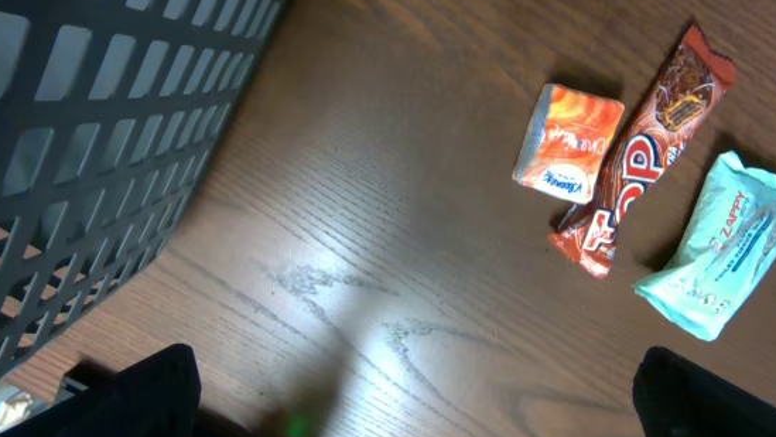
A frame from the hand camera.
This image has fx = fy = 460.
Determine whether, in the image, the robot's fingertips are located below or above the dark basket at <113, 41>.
The robot's fingertips appear below the dark basket at <113, 41> in the image.
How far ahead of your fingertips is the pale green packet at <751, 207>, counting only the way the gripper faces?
207 mm ahead.
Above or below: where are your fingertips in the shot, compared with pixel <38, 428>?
In the shot, the fingertips are above pixel <38, 428>.
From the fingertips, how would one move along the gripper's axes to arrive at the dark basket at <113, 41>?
108 mm to the left, 54 mm up and 104 mm forward, gripper frame.
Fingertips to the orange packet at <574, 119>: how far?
That's about 258 mm.
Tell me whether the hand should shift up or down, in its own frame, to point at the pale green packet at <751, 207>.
To aim directly at the pale green packet at <751, 207>, the end effector must shift, in its own frame, down.
